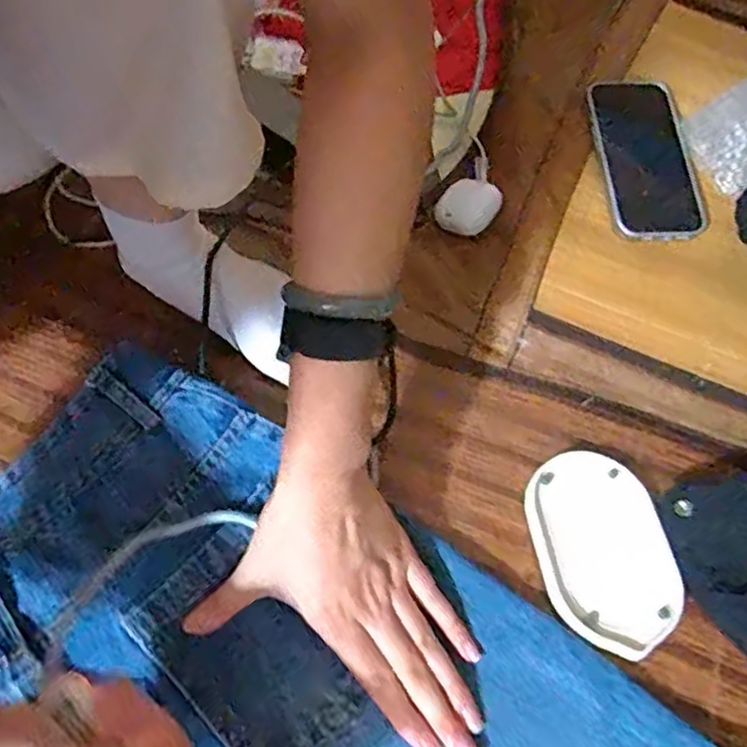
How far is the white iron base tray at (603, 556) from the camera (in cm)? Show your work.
Edges: (560, 453), (641, 661)
Real size across the view ≈ 14.9 cm
Size in the image = √((641 − 560)² + (661 − 453)²) = 223 px
Focal length ≈ 690 px
Depth = focal length × real size / size in the image = 690 × 14.9 / 223 = 46.1 cm
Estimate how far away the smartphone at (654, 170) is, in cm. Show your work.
Edges: (624, 81), (666, 240)
Real size across the view ≈ 13.9 cm
Size in the image = √((666 − 624)² + (240 − 81)²) = 164 px
Depth = focal length × real size / size in the image = 690 × 13.9 / 164 = 58.5 cm
